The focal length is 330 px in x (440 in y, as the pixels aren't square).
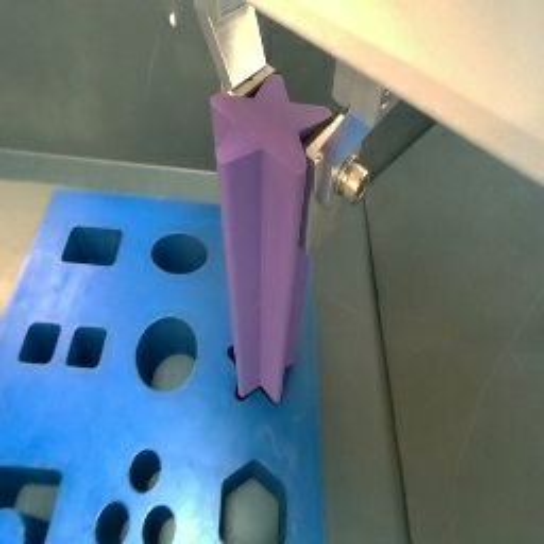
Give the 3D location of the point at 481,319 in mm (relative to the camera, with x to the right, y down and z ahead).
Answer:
(163, 27, 249)

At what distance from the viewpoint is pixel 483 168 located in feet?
0.948

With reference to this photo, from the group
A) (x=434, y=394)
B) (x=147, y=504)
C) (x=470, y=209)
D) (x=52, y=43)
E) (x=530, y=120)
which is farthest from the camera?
(x=52, y=43)

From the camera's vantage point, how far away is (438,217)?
0.996 ft

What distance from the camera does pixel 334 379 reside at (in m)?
0.293

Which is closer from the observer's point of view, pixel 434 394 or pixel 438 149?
pixel 434 394

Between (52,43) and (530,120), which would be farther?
(52,43)

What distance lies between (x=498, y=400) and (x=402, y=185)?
18.2cm

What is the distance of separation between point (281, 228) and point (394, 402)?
204 millimetres

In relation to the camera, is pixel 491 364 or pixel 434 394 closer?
pixel 491 364

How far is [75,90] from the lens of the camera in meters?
0.348

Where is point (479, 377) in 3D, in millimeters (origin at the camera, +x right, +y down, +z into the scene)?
(154, 57, 237)

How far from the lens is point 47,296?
24.9cm

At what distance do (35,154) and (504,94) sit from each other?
18.13 inches

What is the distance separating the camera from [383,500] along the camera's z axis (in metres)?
0.252

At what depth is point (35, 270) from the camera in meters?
0.257

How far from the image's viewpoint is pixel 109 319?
244 mm

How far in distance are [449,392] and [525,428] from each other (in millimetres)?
48

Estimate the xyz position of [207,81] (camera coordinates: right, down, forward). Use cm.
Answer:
(-6.1, -14.7, 34.1)

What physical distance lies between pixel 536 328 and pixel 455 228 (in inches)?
3.50

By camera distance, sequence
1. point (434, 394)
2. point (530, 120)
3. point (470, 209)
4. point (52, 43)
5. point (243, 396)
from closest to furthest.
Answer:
point (530, 120), point (243, 396), point (434, 394), point (470, 209), point (52, 43)

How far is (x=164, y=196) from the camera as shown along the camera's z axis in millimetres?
370

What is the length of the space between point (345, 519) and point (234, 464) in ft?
0.324
